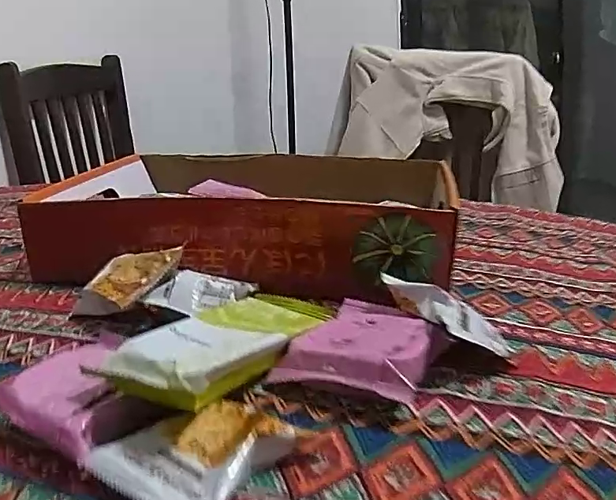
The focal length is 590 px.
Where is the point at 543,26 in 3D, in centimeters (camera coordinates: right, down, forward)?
(88.2, -88.0, 197.3)

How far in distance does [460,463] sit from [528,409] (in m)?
0.06

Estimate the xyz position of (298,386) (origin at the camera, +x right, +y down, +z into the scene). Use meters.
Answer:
(-0.004, 0.067, 0.286)

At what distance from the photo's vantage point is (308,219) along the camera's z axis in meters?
0.38

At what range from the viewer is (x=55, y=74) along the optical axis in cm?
108.9

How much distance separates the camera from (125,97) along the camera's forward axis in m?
1.32

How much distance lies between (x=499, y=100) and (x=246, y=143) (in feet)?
3.55

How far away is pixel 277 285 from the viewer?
39.9cm

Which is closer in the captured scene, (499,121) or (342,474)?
(342,474)

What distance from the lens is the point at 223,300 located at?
0.34 meters

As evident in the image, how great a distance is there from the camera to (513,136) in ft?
4.16

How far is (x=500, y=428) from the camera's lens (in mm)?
253

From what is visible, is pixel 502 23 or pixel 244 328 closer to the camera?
pixel 244 328

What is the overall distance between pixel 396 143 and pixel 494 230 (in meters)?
0.78

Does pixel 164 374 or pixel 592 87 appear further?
pixel 592 87

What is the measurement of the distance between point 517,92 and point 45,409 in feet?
4.13

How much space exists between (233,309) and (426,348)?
0.338 feet

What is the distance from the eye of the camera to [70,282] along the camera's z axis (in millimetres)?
432

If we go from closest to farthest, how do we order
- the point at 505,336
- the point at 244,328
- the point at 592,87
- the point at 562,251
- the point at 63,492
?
the point at 63,492 → the point at 244,328 → the point at 505,336 → the point at 562,251 → the point at 592,87

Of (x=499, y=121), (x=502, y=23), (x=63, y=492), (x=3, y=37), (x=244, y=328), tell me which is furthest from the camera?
(x=502, y=23)

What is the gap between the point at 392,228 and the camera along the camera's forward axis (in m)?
0.37

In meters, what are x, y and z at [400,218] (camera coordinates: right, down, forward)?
(0.058, -0.021, 0.368)

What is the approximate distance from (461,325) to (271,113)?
185.5 centimetres
